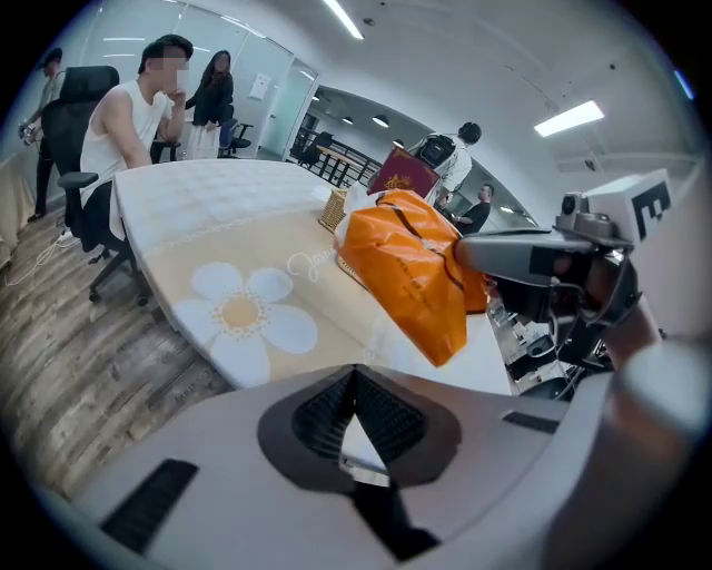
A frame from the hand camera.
[request] Estimate the camera's range to pixel (316, 155).
[reply] 9.9 feet
[request] What depth would a depth sensor at the camera report for pixel (327, 168)?
[reply] 10.7 feet
[request] Compute the depth of the pack at (406, 273) in camera coordinates.
[reply] 0.4 feet
[request] Quick sanity check: pixel (475, 220) more than 4 feet out from the camera? True or false?
[reply] true
